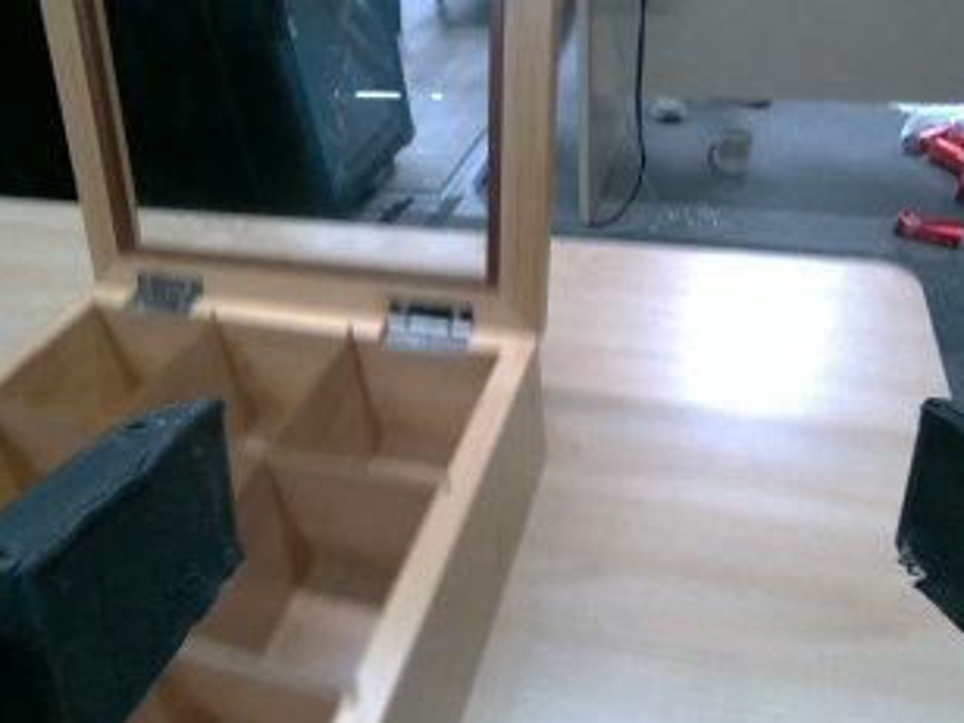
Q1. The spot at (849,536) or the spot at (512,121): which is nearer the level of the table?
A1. the spot at (849,536)

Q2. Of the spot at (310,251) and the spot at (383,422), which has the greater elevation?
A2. the spot at (310,251)

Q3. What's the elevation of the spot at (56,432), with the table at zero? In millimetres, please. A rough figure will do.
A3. about 61 mm

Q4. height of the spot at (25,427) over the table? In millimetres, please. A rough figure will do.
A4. about 61 mm

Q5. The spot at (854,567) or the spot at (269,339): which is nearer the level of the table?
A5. the spot at (854,567)

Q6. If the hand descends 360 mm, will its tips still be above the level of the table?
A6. no

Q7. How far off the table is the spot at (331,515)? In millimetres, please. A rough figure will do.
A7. about 45 mm

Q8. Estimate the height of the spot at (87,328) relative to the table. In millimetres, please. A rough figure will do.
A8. about 65 mm

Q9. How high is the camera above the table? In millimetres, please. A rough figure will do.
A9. about 249 mm

